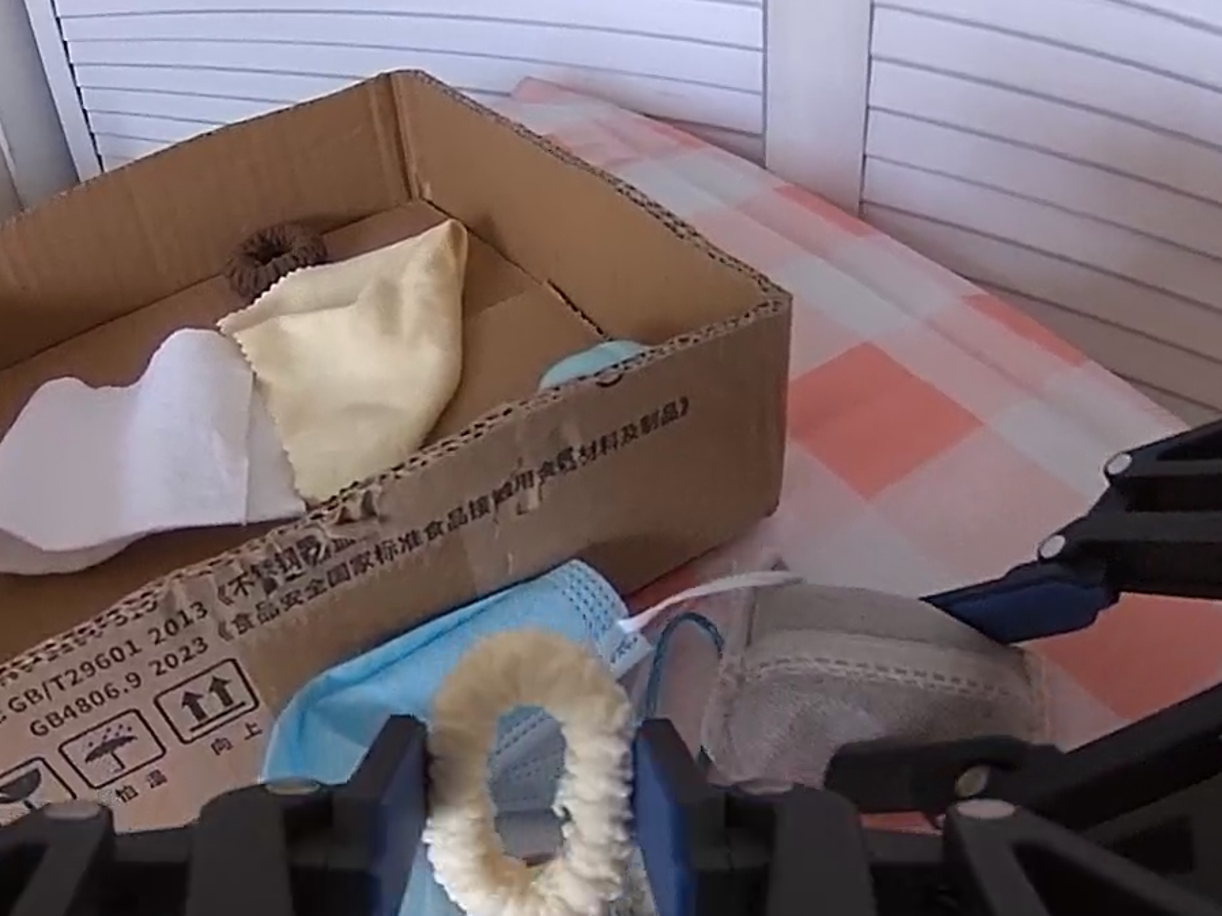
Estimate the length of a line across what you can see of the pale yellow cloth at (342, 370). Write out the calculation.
Real span ≈ 7.0 cm
Opposite edges: (267, 405), (463, 315)
Apparent span = √((463 − 267)² + (405 − 315)²) = 216 px
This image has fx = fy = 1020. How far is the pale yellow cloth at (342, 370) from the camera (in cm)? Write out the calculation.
Depth = focal length × real span / apparent span = 1020 × 7.0 / 216 = 33.1 cm
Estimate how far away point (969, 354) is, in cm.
33.4
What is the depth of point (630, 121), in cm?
50.2
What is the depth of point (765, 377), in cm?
24.6
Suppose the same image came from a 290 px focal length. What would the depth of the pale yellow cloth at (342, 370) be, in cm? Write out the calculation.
Depth = focal length × real span / apparent span = 290 × 7.0 / 216 = 9.4 cm
